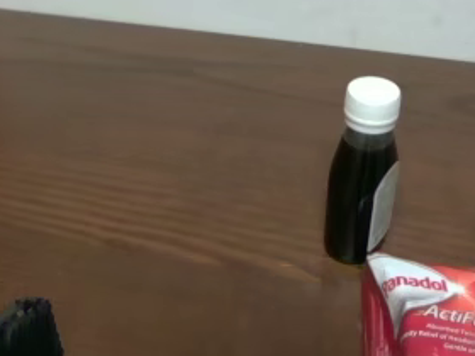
Input: To move the bottle at (363, 172) farther from the middle of the picture, which way would it have to go, right or left?
A) left B) right
Output: B
Input: Is the white cap at (372, 104) more or less of a hazard to an arm working on the right side of the view than to one on the left?
A) more B) less
Output: A
Input: Scanning upward from the bottom edge of the image, which of the bottle at (363, 172) or the white cap at (372, 104) do you hit last?
A) the bottle B) the white cap
Output: B
Input: Which way, right or left, is the correct direction to pan the camera to centre the white cap at (372, 104)?
A) left B) right
Output: B
Input: Were the photo reflected across its vertical midline, where would the bottle at (363, 172) end up, left or right?
A) left B) right
Output: A
